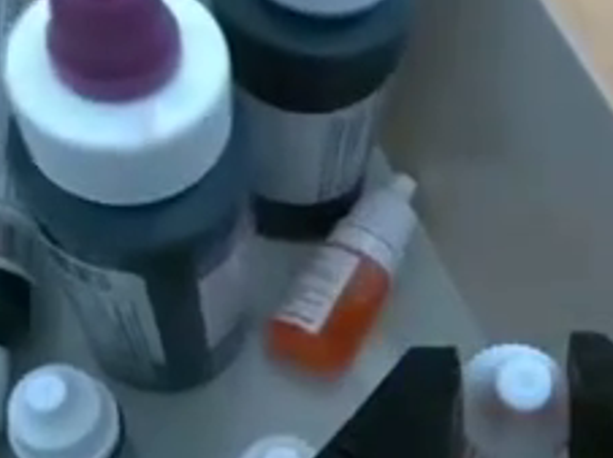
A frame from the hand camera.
If this photo were rotated 90 degrees counterclockwise, would the orange bottle located at 321,323 be below or above the small white-capped bottle located at 61,415?
Answer:
above
From the camera's view, does putting your hand on the left side of the small white-capped bottle located at 61,415 and pushing move the small white-capped bottle located at 61,415 toward the orange bottle located at 321,323?
Answer:
yes
After turning the picture upside down, would the small white-capped bottle located at 61,415 end up nearer the top edge than the orange bottle located at 321,323?
Answer:
yes
